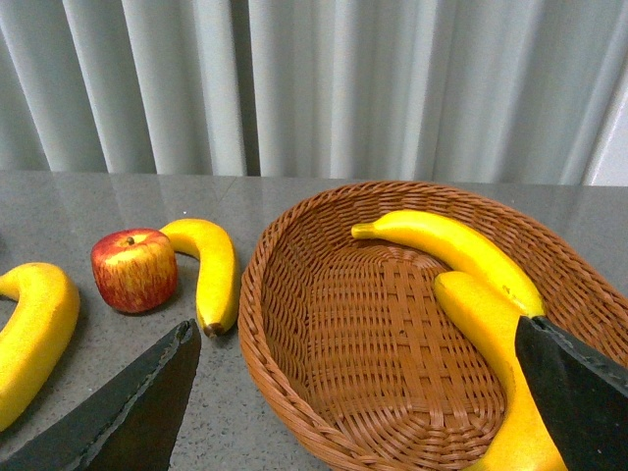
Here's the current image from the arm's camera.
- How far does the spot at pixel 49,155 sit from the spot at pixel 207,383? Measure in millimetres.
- Around 568 millimetres, point to point.
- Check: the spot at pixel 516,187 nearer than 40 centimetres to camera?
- no
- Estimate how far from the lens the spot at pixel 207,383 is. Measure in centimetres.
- Close to 27.8 centimetres.
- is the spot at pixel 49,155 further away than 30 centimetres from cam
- yes
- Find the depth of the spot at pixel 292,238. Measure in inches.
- I'd say 14.1 inches.
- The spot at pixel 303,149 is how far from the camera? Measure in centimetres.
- Estimated at 64.4 centimetres.
